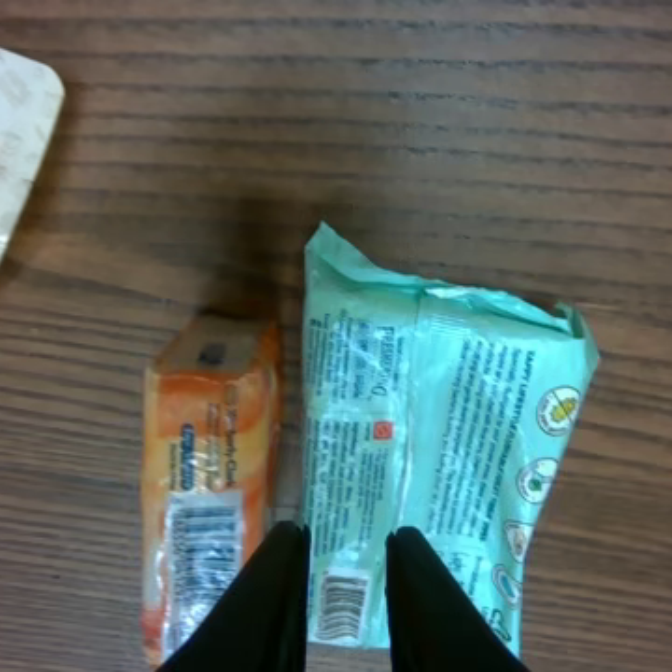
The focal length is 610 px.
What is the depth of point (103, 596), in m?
0.193
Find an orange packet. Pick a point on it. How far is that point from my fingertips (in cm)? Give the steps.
Where the fingertips would meet: pixel (352, 555), depth ≈ 9.5 cm
Orange packet: pixel (211, 488), depth ≈ 12.7 cm
Ahead = object depth - fingertip depth = 12.7 - 9.5 = 3.2 cm
Right of the fingertips ≈ -2.9 cm
Down from the fingertips ≈ -0.2 cm
Total distance = √(ahead² + right² + down²) = √(3.2² + (-2.9)² + (-0.2)²) = 4.3 cm
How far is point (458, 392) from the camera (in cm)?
14.9
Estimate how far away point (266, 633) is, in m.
0.062
